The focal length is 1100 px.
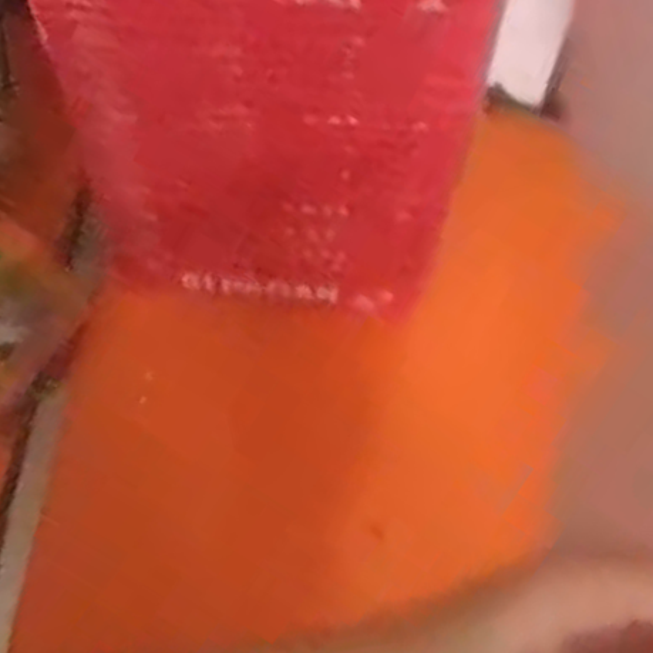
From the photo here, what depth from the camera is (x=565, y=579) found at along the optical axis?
0.30 metres

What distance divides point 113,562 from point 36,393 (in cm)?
10.9

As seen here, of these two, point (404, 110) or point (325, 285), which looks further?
point (325, 285)

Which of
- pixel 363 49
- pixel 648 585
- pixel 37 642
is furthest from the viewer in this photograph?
pixel 37 642

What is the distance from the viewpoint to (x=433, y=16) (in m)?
0.42

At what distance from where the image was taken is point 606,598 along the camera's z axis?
0.29m

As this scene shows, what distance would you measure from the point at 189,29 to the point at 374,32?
0.240ft

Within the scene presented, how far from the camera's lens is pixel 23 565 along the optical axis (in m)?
0.60

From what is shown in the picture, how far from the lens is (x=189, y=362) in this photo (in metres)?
0.64

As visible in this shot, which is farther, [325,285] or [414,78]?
[325,285]

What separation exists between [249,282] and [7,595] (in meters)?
0.22

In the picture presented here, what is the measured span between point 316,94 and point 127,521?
279 millimetres

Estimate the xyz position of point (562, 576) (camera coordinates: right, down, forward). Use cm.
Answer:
(6.5, 6.9, 29.8)

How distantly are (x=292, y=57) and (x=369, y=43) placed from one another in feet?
0.12

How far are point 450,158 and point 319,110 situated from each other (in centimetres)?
7.0

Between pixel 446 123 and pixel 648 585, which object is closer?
pixel 648 585

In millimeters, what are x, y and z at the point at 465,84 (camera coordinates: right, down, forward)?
(57, -97, 465)

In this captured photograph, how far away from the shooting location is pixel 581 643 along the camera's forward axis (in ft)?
0.96

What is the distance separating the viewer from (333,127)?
1.599ft

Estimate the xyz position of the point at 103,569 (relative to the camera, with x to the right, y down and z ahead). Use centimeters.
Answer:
(-12.7, 13.8, 61.4)

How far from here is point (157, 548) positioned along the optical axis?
624 millimetres

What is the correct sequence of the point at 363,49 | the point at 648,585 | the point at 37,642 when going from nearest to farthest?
the point at 648,585, the point at 363,49, the point at 37,642

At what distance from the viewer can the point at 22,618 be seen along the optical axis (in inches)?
23.43
